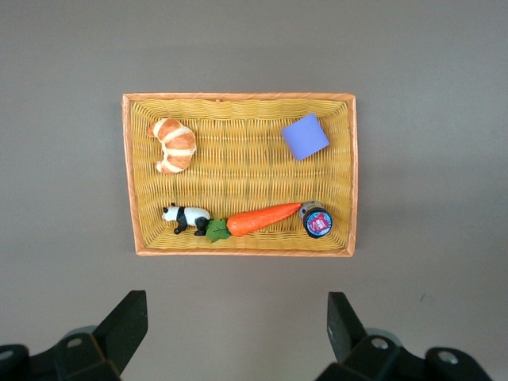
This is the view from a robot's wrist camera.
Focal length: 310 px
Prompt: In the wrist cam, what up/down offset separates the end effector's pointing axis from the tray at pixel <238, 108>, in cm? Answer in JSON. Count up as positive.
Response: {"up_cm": 17.9}

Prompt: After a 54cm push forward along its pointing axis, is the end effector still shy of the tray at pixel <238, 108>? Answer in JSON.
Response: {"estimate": false}

